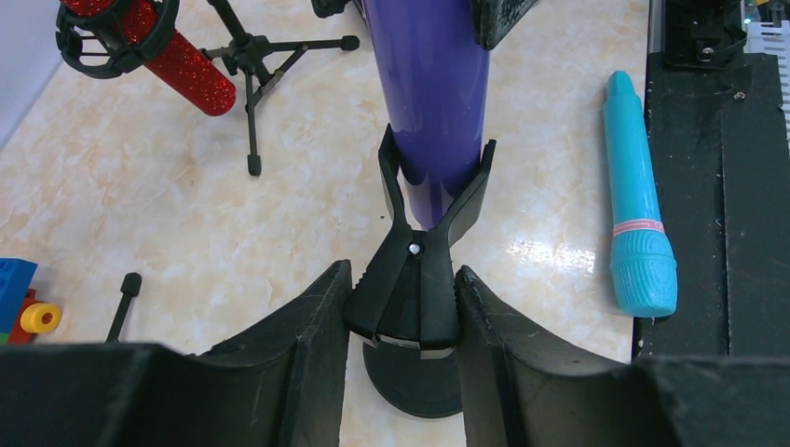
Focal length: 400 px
How far from the tips of my gripper is the tripod stand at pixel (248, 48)? Reply in plain English.
The gap from the gripper tips to the tripod stand is around 346 millimetres.
how far r the fingers from the light-blue microphone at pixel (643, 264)
Reply in plain English.
The separation between the fingertips and the light-blue microphone measures 237 millimetres.
